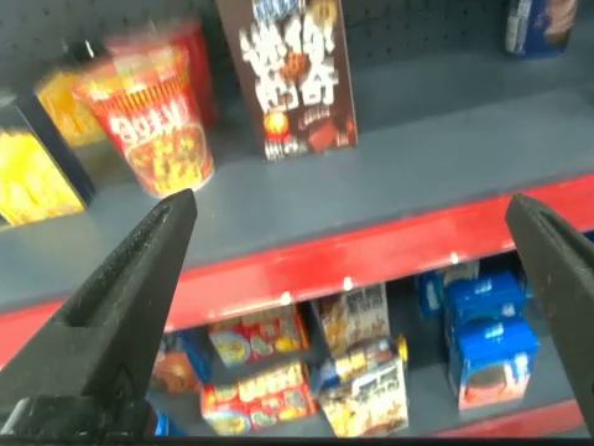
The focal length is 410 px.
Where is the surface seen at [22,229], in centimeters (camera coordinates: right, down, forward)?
(-24.3, 0.6, 37.2)

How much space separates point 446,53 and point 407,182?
10.87 inches

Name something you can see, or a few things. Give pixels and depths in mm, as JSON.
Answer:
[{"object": "red strip", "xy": [420, 236], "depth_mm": 294}]

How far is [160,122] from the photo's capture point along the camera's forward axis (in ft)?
1.03

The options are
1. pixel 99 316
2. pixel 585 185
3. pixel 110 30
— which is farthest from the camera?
pixel 110 30

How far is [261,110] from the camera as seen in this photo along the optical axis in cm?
34.6

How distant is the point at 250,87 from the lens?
0.33 m

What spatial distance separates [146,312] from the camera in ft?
0.29

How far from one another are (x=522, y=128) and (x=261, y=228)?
0.803 ft

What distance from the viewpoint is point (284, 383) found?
1.760ft

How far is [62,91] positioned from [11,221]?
0.505 ft

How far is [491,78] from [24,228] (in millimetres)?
482

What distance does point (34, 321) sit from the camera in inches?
11.48

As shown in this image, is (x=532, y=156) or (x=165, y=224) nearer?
(x=165, y=224)

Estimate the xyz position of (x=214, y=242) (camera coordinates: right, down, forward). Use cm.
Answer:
(-6.1, 1.5, 30.6)

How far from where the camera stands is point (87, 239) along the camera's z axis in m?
0.34

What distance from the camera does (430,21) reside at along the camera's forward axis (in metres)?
0.49

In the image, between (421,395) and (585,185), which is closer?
(585,185)
